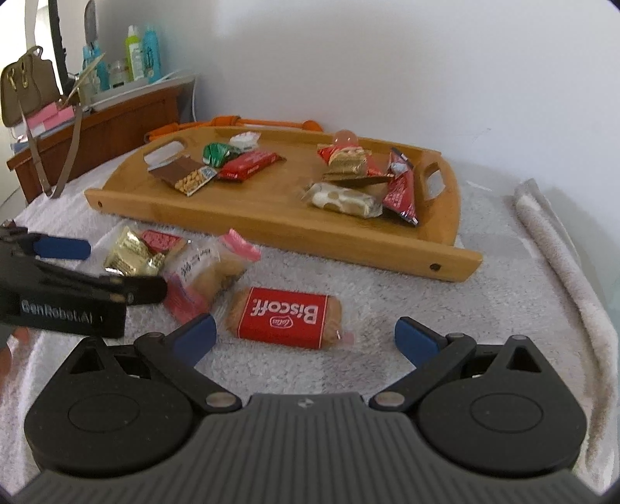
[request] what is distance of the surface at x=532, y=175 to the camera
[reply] ~32.1cm
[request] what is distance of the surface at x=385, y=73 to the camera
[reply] ~38.8cm
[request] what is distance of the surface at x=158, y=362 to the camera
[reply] ~6.9cm
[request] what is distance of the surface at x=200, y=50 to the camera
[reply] ~58.9cm
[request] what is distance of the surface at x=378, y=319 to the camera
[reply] ~16.6cm
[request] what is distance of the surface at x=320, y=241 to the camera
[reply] ~19.4cm
